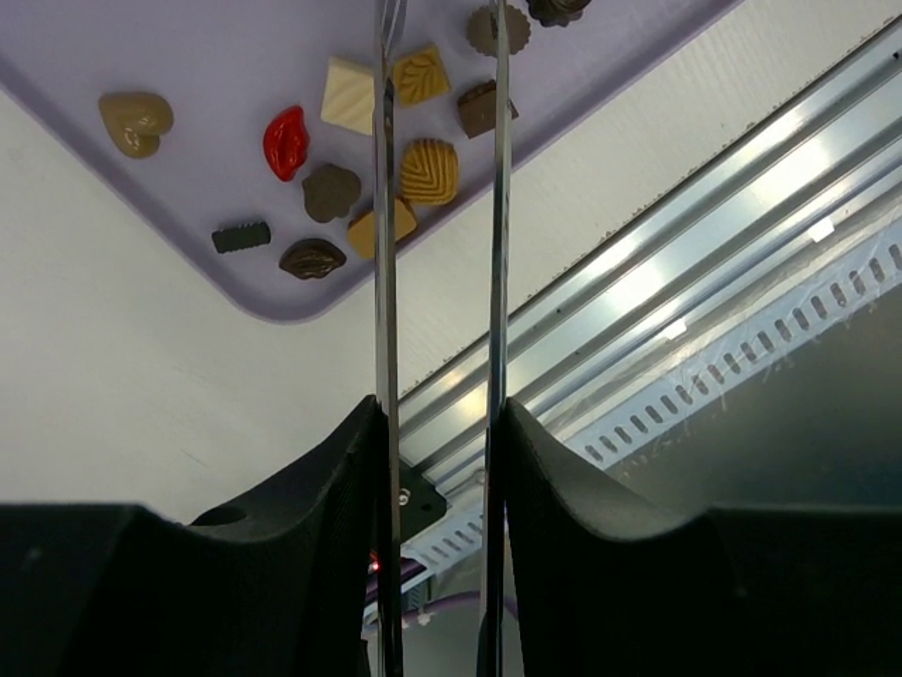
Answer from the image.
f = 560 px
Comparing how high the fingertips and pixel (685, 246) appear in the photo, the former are lower.
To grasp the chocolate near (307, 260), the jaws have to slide left.
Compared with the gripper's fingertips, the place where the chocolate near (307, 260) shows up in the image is higher.
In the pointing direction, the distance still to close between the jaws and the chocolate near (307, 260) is 122 mm.
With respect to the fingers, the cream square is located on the left.
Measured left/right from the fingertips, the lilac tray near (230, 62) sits 90 mm to the left.
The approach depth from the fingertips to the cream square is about 144 mm.
